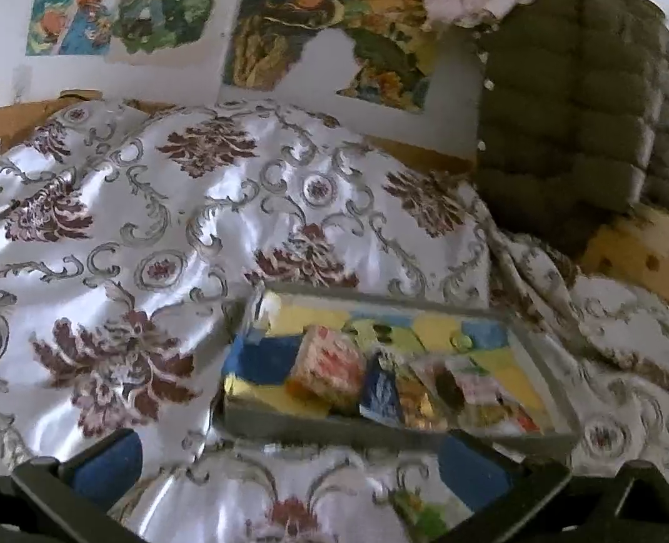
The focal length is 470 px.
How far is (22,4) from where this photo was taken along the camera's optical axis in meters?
0.892

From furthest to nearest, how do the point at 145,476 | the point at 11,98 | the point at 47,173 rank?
the point at 11,98 > the point at 47,173 > the point at 145,476

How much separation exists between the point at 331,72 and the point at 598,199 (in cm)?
73.0

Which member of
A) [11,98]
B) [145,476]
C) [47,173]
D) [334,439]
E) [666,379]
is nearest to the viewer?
[145,476]

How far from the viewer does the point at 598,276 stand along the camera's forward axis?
2.171ft

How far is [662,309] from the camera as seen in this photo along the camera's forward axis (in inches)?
22.70

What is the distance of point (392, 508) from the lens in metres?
0.327

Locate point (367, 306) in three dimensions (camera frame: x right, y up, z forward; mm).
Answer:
(44, -46, 618)

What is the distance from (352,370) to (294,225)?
0.994ft

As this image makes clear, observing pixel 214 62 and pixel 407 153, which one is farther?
pixel 407 153

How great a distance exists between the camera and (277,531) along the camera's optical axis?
0.285 meters

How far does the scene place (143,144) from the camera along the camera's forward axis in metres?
0.710

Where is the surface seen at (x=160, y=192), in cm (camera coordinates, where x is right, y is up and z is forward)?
(-24.9, 11.9, 63.6)

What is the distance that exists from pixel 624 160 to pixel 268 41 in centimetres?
86.1

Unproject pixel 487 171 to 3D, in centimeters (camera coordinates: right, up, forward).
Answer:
(34.3, 22.7, 98.1)

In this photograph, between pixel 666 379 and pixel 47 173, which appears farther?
pixel 47 173

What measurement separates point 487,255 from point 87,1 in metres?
1.134

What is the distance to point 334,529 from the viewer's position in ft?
0.984

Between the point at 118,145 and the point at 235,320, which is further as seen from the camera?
the point at 118,145

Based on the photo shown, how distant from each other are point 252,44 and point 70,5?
0.510 m

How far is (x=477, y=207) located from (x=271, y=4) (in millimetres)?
716

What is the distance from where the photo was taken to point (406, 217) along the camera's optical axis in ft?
2.533

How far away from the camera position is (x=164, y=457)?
311 mm
